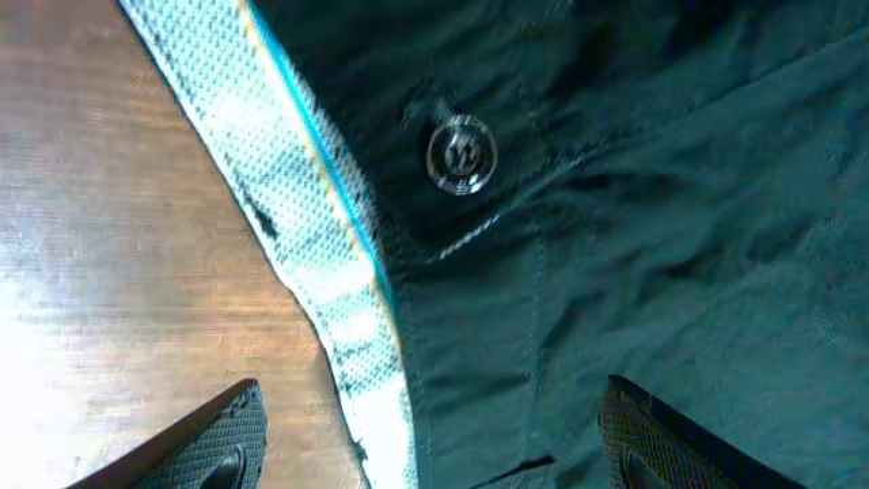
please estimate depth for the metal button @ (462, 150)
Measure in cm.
10.1 cm.
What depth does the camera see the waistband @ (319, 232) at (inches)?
4.1 in.
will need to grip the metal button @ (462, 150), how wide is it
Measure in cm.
1.7 cm.
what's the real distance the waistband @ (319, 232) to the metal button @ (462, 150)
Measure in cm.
3.8 cm.
